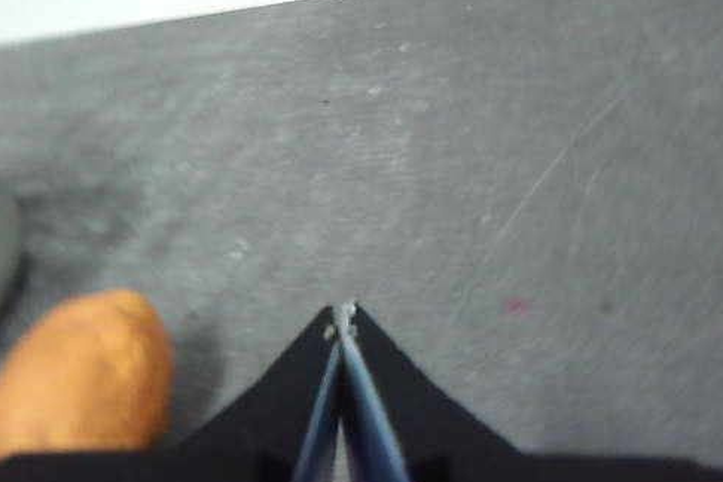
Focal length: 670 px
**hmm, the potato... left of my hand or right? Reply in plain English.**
Compared with the jaws, the potato is off to the left.

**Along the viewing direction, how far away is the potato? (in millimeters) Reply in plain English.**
As far as I can tell, the potato is 247 millimetres from the camera.

